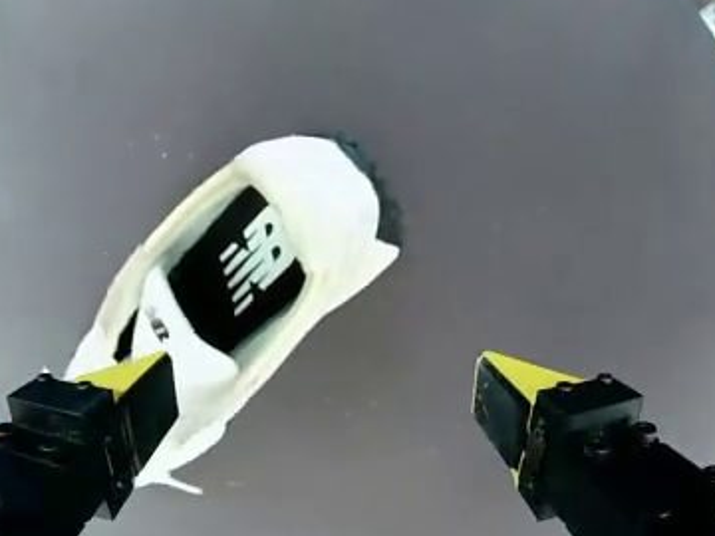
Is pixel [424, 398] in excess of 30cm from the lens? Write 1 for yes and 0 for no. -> 0
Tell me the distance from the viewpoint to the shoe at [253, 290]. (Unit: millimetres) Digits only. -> 212
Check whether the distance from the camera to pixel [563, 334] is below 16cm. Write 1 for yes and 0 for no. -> 0
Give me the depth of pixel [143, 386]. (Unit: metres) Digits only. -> 0.086
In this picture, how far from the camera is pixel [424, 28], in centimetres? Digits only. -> 22.6
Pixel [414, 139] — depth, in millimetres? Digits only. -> 236
